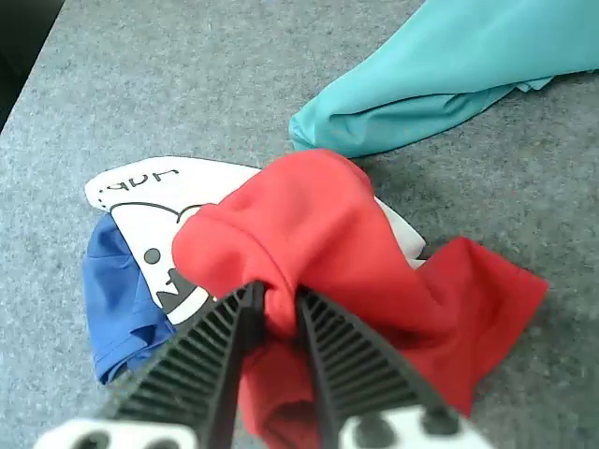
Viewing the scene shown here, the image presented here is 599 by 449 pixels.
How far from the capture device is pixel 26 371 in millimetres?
325

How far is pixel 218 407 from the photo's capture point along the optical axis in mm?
85

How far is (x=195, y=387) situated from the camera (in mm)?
88

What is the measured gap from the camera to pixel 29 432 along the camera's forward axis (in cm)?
30.8

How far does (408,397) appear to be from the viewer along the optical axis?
85 mm

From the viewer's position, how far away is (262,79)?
37.2 centimetres

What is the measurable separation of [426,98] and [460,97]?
2.6cm

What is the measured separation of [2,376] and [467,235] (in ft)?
1.199

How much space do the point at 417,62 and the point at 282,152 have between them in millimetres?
122

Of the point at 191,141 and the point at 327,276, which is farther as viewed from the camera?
the point at 191,141

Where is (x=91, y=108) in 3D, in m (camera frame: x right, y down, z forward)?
(-0.198, -0.113, 0.407)

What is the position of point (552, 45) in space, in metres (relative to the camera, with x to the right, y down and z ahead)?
(0.162, -0.115, 0.269)

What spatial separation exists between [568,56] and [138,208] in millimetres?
293

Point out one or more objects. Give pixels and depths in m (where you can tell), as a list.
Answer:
- white shirt (131, 225): 0.257 m
- teal shirt (440, 76): 0.269 m
- red shirt (338, 233)
- blue shirt (117, 300): 0.299 m

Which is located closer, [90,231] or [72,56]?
[90,231]

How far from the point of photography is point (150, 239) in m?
0.249

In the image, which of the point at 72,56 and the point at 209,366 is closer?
the point at 209,366

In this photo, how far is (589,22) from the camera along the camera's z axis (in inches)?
10.60
